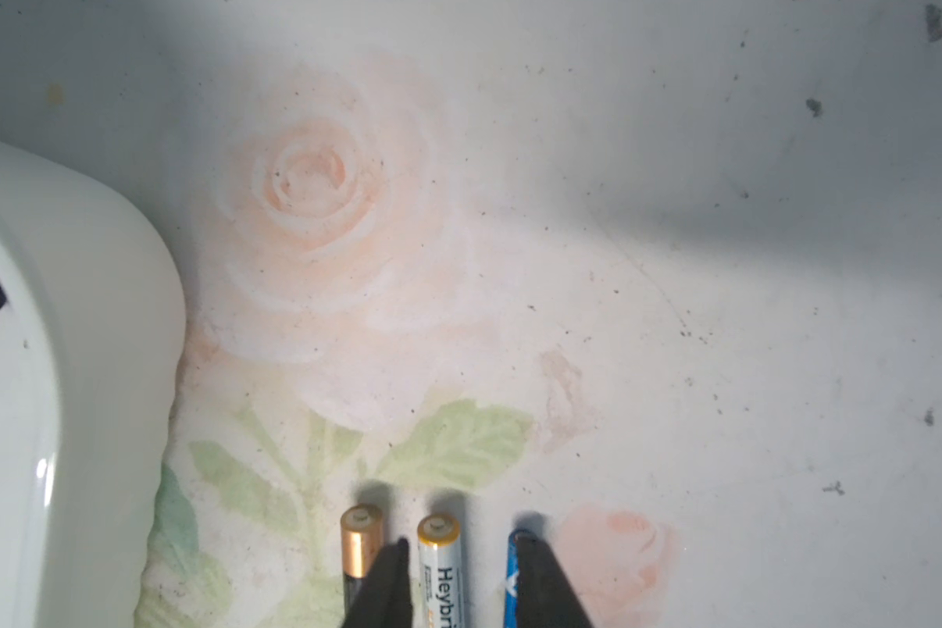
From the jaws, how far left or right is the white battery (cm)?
My estimate is 0.3 cm left.
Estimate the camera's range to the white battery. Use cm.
Around 16.7 cm.
